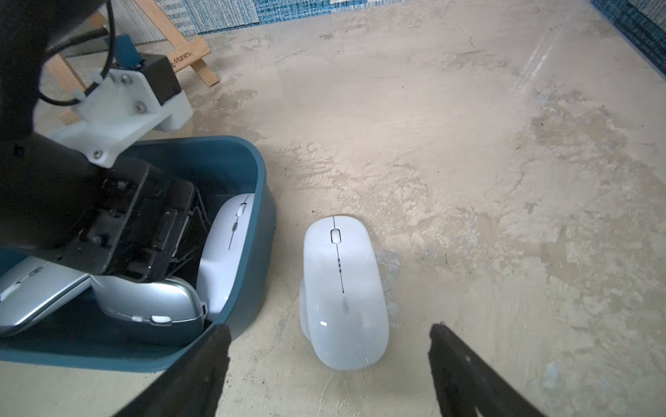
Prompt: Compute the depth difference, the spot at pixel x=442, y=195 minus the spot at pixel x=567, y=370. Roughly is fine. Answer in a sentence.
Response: I'd say 3 in.

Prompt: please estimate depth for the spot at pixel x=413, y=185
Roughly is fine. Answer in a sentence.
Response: It's about 9 in away.

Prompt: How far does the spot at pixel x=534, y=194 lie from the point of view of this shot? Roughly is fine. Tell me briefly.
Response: About 8 in from the camera.

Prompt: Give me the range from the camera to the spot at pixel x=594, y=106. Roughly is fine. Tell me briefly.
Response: Somewhere near 10 in.

